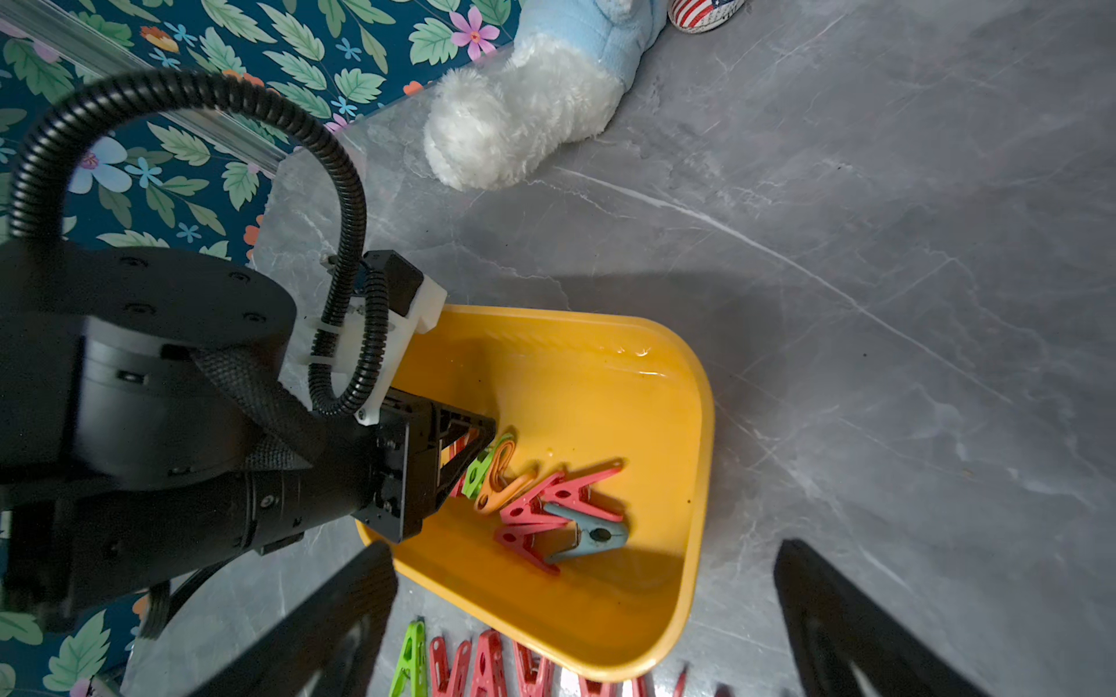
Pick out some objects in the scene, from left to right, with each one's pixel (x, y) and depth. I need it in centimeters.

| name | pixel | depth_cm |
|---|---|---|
| green clothespin | [411, 667] | 28.6 |
| red clothespin | [519, 539] | 26.5 |
| red clothespin | [528, 509] | 26.9 |
| white plush toy | [570, 67] | 27.9 |
| red clothespin | [573, 495] | 25.9 |
| yellow plastic bin | [578, 391] | 28.7 |
| gray clothespin | [594, 535] | 24.8 |

